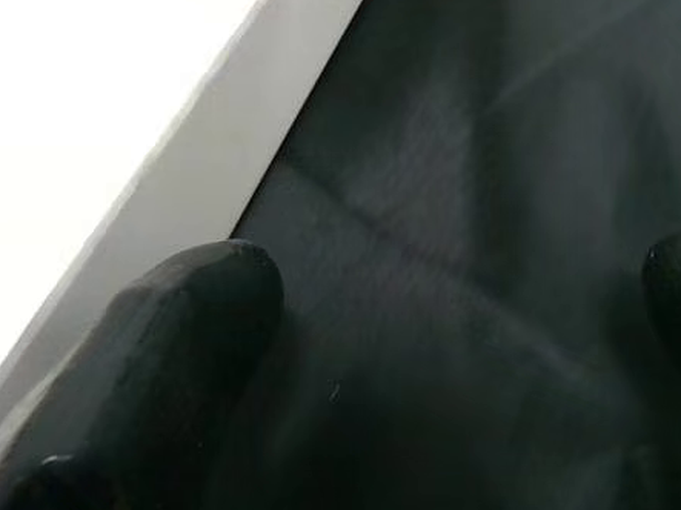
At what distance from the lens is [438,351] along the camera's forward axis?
110mm

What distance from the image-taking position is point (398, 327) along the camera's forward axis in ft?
0.371

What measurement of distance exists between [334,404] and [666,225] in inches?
2.72

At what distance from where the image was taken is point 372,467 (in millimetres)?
100

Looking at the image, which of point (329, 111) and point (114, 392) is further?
point (329, 111)

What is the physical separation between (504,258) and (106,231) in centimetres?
6.7

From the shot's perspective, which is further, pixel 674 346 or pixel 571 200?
pixel 571 200

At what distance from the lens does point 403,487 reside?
98 millimetres

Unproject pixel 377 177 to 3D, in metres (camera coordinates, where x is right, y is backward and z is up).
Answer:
(0.008, -0.126, 0.016)

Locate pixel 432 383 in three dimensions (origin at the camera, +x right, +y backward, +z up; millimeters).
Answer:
(16, -108, -22)

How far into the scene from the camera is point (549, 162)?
120 mm

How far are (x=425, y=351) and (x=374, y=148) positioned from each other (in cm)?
4.4

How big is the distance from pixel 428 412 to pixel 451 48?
80mm

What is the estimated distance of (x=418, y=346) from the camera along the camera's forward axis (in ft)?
0.364

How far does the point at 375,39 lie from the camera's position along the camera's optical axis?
143 millimetres

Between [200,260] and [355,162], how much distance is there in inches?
2.10

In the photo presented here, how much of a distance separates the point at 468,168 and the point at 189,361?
0.072 metres

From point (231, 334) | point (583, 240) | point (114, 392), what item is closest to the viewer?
point (114, 392)

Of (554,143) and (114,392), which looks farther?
(554,143)

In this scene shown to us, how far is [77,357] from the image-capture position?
0.220 feet

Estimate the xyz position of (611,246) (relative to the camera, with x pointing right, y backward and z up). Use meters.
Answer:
(0.050, -0.112, 0.001)

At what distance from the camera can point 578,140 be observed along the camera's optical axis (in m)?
0.121

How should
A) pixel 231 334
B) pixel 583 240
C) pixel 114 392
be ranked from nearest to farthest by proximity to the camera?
pixel 114 392 < pixel 231 334 < pixel 583 240
